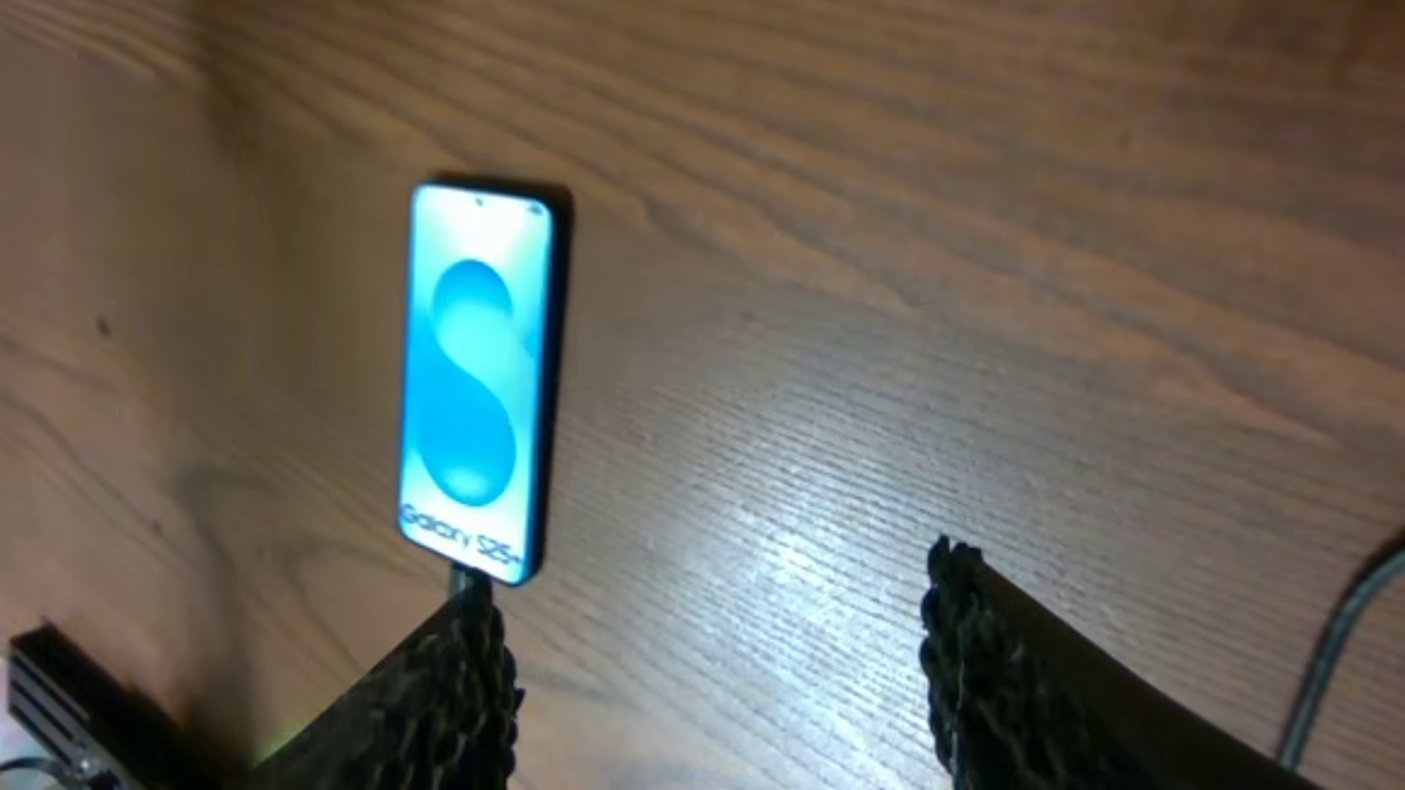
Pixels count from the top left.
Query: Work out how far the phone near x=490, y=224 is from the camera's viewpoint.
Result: 30.1 cm
